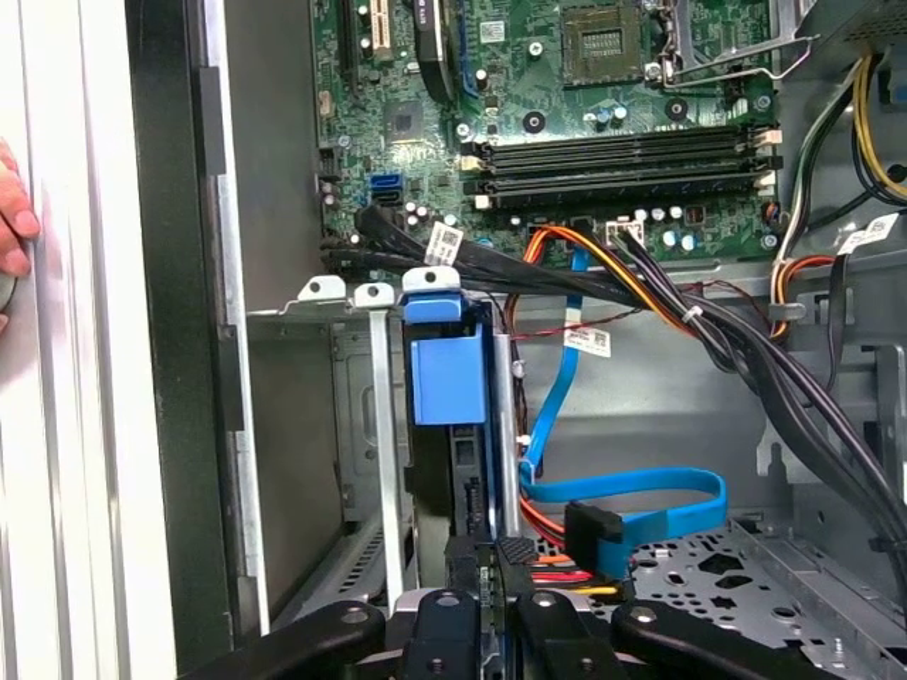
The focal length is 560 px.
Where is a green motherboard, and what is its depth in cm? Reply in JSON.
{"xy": [567, 85], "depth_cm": 30.2}
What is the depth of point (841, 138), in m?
0.295
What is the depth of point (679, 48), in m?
0.291
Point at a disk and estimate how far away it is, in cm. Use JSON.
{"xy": [451, 380], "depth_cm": 17.3}
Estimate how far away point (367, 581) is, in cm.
23.7
